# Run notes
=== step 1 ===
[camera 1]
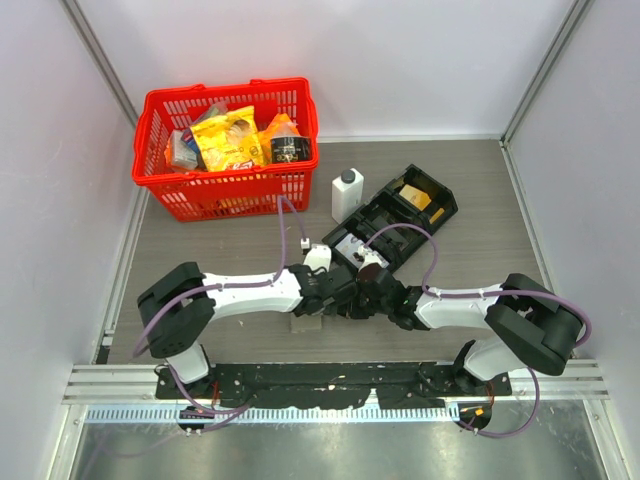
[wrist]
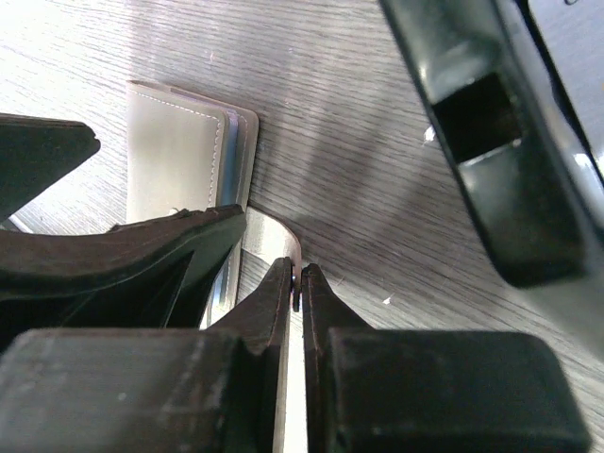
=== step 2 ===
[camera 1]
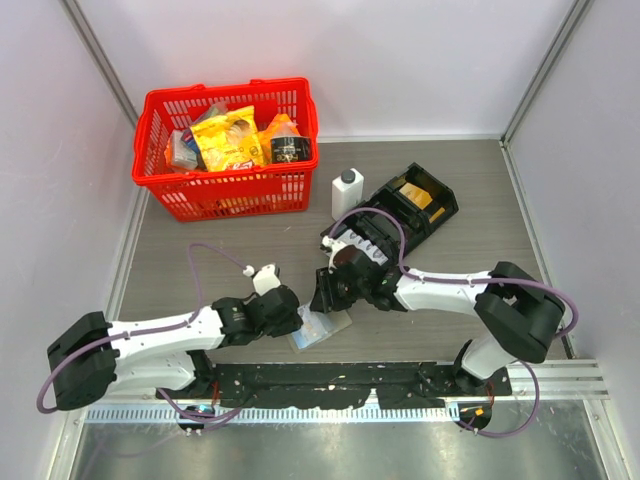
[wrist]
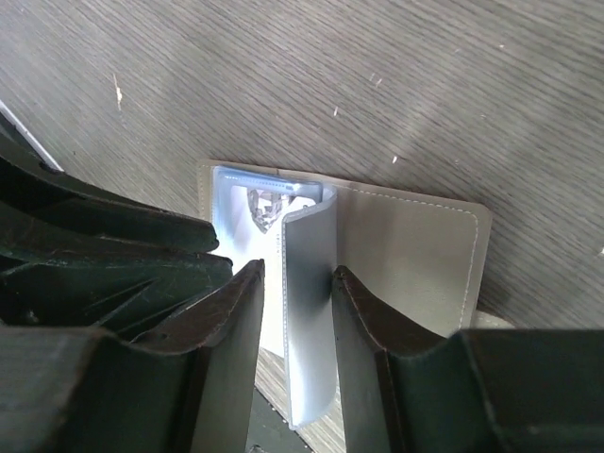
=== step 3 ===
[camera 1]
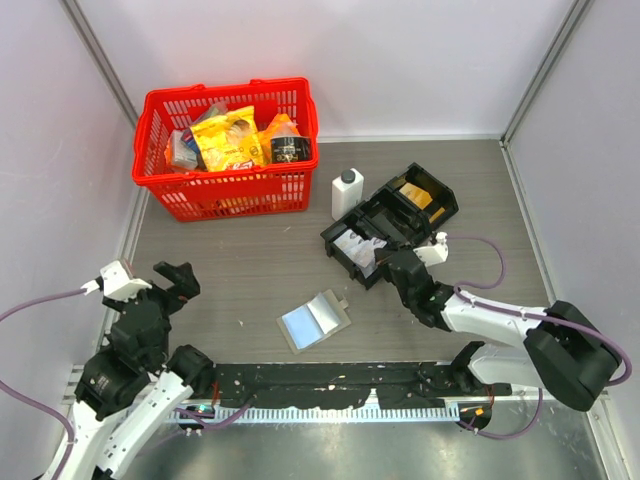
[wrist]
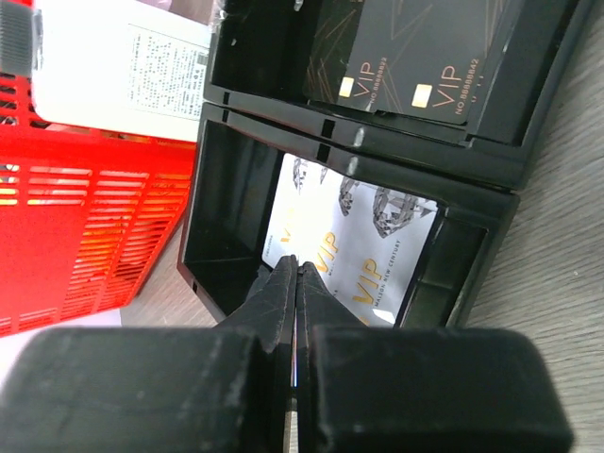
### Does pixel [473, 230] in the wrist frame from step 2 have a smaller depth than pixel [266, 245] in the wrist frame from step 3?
Yes

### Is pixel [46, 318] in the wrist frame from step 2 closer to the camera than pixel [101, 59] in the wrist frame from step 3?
Yes

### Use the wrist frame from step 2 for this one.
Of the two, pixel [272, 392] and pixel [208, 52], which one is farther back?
pixel [272, 392]

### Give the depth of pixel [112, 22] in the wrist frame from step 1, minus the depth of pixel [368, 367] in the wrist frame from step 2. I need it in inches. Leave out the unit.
5.1

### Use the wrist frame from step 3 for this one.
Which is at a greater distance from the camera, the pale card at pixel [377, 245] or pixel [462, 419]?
pale card at pixel [377, 245]

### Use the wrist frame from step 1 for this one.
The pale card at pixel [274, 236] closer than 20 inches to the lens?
Yes

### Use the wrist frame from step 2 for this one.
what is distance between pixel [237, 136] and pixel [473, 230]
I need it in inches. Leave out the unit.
5.0

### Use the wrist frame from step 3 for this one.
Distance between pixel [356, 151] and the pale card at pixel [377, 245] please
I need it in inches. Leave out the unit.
2.8

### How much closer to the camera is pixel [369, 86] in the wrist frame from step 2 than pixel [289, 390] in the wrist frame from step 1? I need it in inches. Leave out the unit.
1.1

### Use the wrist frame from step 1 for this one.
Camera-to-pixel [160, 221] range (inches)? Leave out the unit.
4.4

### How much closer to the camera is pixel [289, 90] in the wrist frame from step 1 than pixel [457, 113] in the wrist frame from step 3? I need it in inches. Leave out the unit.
1.2

